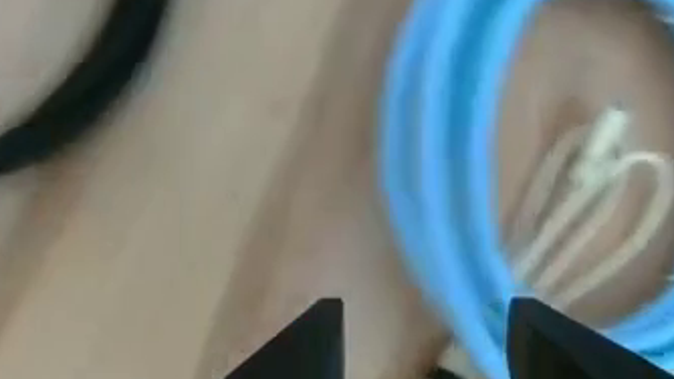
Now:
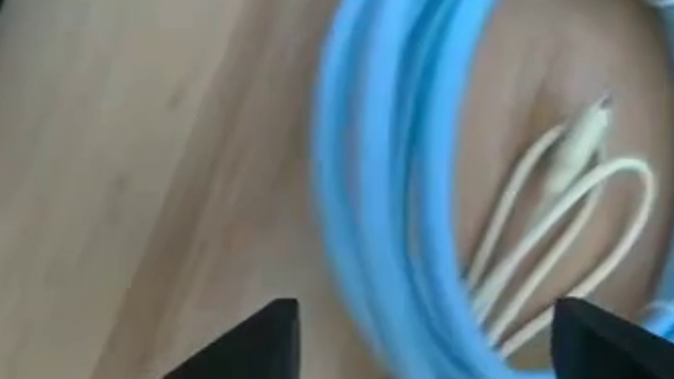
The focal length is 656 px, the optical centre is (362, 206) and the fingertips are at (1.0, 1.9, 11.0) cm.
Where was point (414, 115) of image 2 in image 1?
[461, 119]
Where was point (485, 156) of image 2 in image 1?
[520, 149]
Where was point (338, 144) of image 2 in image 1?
[400, 143]
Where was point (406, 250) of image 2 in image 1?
[456, 232]
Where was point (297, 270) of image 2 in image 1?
[368, 242]
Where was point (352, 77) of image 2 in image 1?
[411, 89]
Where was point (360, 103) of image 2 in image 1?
[417, 110]
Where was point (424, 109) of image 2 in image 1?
[469, 115]
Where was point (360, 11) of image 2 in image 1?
[418, 35]
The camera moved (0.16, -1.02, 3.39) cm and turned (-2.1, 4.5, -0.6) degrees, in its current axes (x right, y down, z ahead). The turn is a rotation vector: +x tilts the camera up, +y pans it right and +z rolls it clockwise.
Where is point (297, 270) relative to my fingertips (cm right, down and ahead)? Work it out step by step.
In image 1: (368, 242)
Lens distortion: small
With the camera's turn undone = (368, 242) rotated by (2.1, -4.5, 0.6) degrees = (316, 218)
Disparity in y = 218 - 270 = -52 px
Pixels from centre = 218 - 206 = 12 px
Depth = (focal length * move down - pixels from centre * move ahead) / disparity = (656 * (-1.02) - 12 * 3.39) / (-52) = (-669.12 - 40.68) / (-52) = -709.8 / (-52) = 13.6 cm
Right of the camera = (x - centre x) * depth / focal length = (297 - 362) * 13.6 / 656 = -1.3 cm
Down from the camera = (y - centre y) * depth / focal length = (270 - 206) * 13.6 / 656 = 1.3 cm
Offset = (right, down, depth) - fingertips = (-1.3, 1.3, 13.6) - (1.0, 1.9, 11.0) = (-2.3, -0.6, 2.6) cm
Between the fingers? no
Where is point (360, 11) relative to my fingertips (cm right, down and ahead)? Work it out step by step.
In image 1: (418, 35)
Lens distortion: small
With the camera's turn undone = (418, 35) rotated by (2.1, -4.5, 0.6) degrees = (369, 10)
Disparity in x = 369 - 360 = 9 px, too small to triangulate
Depth: about 11.7 cm
Right of the camera = (x - centre x) * depth / focal length = (360 - 362) * 11.7 / 656 = 0.0 cm
Down from the camera = (y - centre y) * depth / focal length = (11 - 206) * 11.7 / 656 = -3.5 cm
Offset = (right, down, depth) - fingertips = (0.0, -3.5, 11.7) - (1.0, 1.9, 11.0) = (-1.0, -5.4, 0.7) cm
Between the fingers? no
